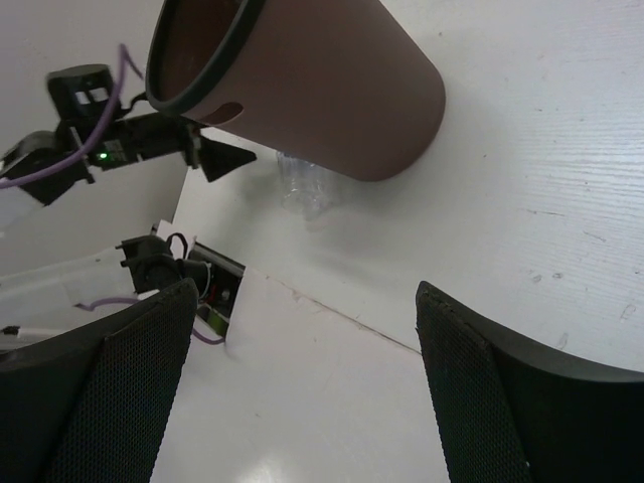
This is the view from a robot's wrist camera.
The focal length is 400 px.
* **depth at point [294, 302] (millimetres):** 529
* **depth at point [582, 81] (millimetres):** 326
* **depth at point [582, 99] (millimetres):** 324
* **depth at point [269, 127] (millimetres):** 330
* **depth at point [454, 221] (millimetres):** 386
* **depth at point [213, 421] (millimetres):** 610
